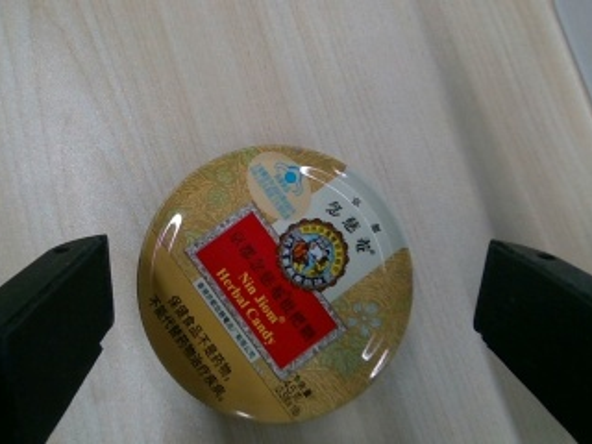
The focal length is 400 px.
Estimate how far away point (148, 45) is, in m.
0.13
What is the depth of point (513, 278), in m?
0.08
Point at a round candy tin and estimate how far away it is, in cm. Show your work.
Location: (276, 259)
Endpoints: (177, 188), (371, 382)
Apparent size = sqrt((371 - 177)^2 + (382 - 188)^2) = 274 px
Physical size: about 6.8 cm
Distance = focal length * physical size / apparent size = 400 * 6.8 / 274 = 9.9 cm
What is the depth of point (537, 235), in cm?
12.7
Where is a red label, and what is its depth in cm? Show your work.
Location: (282, 311)
Endpoints: (222, 234), (309, 349)
Apparent size = sqrt((309 - 222)^2 + (349 - 234)^2) = 144 px
Physical size: about 3.6 cm
Distance = focal length * physical size / apparent size = 400 * 3.6 / 144 = 10.0 cm
